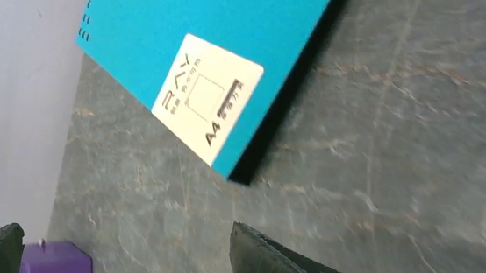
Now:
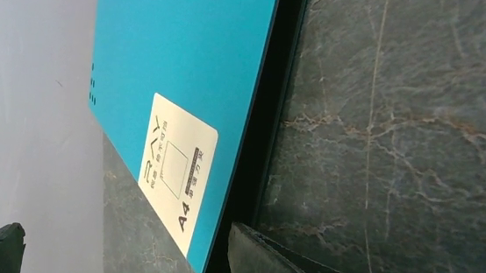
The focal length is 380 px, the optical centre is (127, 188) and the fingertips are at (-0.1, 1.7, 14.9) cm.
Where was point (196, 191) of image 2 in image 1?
[231, 113]
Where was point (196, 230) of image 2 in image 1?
[226, 144]
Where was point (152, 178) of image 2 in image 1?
[173, 105]
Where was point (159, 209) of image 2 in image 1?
[180, 129]
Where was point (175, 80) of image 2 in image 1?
[217, 25]
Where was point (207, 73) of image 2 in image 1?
[259, 22]
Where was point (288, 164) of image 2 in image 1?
[313, 99]
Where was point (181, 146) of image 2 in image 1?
[216, 79]
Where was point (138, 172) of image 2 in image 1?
[152, 101]
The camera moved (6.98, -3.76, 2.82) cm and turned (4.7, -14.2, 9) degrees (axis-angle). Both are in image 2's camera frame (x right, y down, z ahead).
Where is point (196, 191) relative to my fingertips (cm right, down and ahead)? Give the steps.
In image 1: (231, 113)
Lens distortion: small
Corrected for the turn = (231, 113) rotated by (-4.7, 14.2, -9) degrees = (327, 115)
Parallax in x = 327 - 196 = 131 px
Pixels from centre = 327 - 127 = 200 px
Depth = (focal length × move right - pixels from centre × move ahead) / parallax = (380 × 6.98 - 200 × 2.82) / 131 = (2652.4 - 564) / 131 = 2088.4 / 131 = 15.9 cm
Right of the camera = (x - centre x) × depth / focal length = (196 - 127) × 15.9 / 380 = 2.9 cm
Down from the camera = (y - centre y) × depth / focal length = (191 - 188) × 15.9 / 380 = 0.1 cm
Offset = (right, down, depth) - fingertips = (2.9, 0.1, 15.9) - (-0.1, 1.7, 14.9) = (3.0, -1.6, 1.0) cm
Would the fingertips close on that exact spot? no
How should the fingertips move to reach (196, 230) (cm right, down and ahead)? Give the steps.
In image 1: (226, 144)
Lens distortion: small
Corrected for the turn = (226, 144) rotated by (-4.7, 14.2, -9) degrees = (327, 148)
Parallax in x = 327 - 196 = 131 px
Pixels from centre = 327 - 127 = 200 px
Depth = (focal length × move right - pixels from centre × move ahead) / parallax = (380 × 6.98 - 200 × 2.82) / 131 = (2652.4 - 564) / 131 = 2088.4 / 131 = 15.9 cm
Right of the camera = (x - centre x) × depth / focal length = (196 - 127) × 15.9 / 380 = 2.9 cm
Down from the camera = (y - centre y) × depth / focal length = (230 - 188) × 15.9 / 380 = 1.8 cm
Offset = (right, down, depth) - fingertips = (2.9, 1.8, 15.9) - (-0.1, 1.7, 14.9) = (3.0, 0.1, 1.0) cm
Would the fingertips close on that exact spot? maybe
